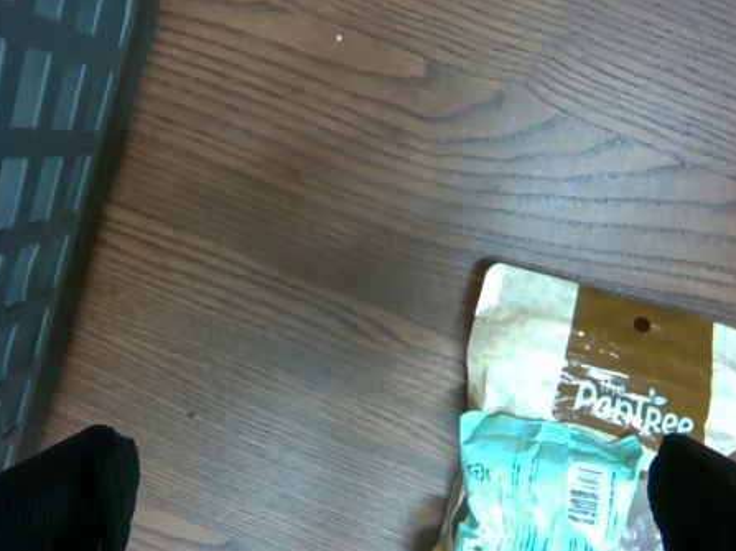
Q: Let me know the depth of the point at (109, 509).
A: 94 millimetres.
Q: Looking at this photo, what's the depth of the point at (644, 66)?
A: 244 millimetres.
Q: If you measured straight from the point at (638, 288) to the point at (109, 509) with a ruler, what would you get?
A: 250 millimetres.
Q: Give the 3D distance separating the point at (644, 66) and the point at (506, 13).
A: 70 millimetres.
Q: What's the z-distance of the point at (638, 288) from the camera?
A: 263 millimetres.
Q: What's the range from the camera to the point at (506, 13)?
A: 247 millimetres.
